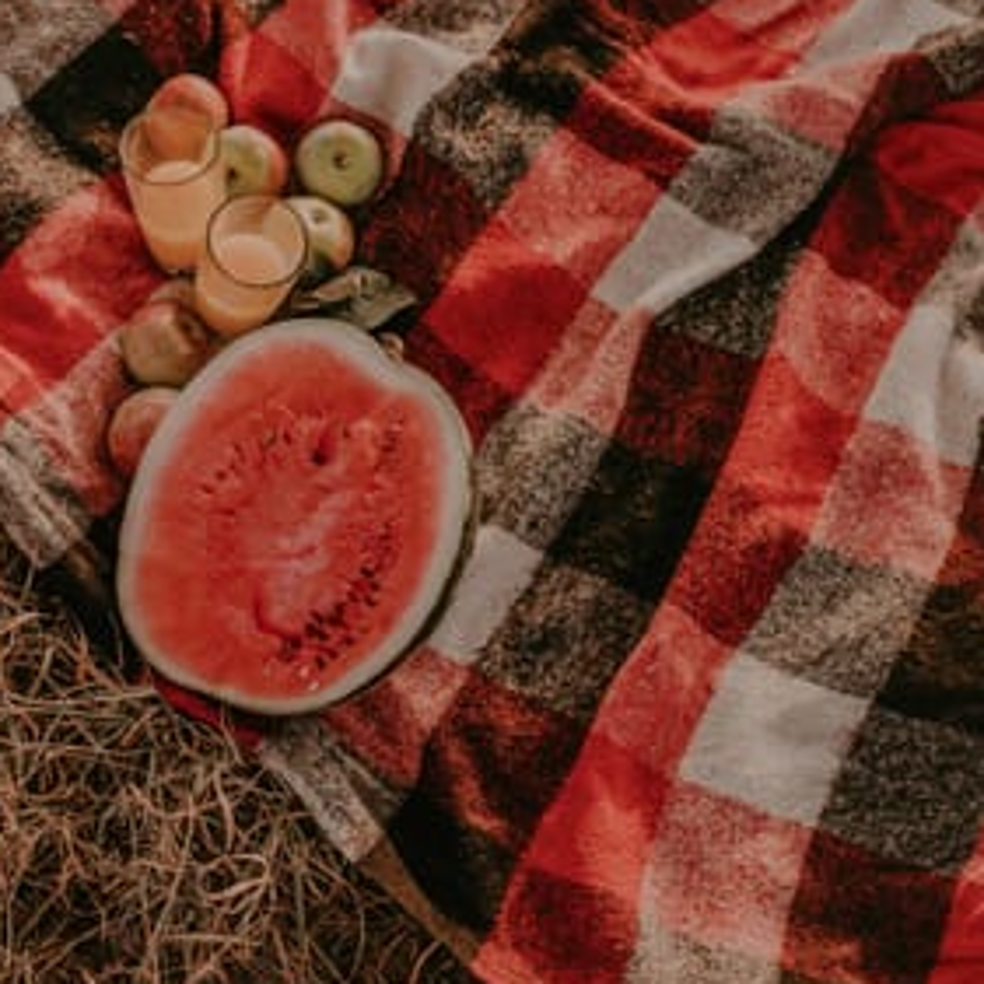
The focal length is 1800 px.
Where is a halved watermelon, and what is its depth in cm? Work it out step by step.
Pixel: (292, 520)
Endpoints: (201, 691), (383, 351)
Size in the image = sqrt((383 - 201)^2 + (691 - 351)^2) = 386 px
Real size ≈ 26.0 cm
Depth = focal length * real size / size in the image = 1800 * 26.0 / 386 = 121.2 cm
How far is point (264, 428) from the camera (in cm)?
122.8
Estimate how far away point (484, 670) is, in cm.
124.7
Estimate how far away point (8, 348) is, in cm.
132.5
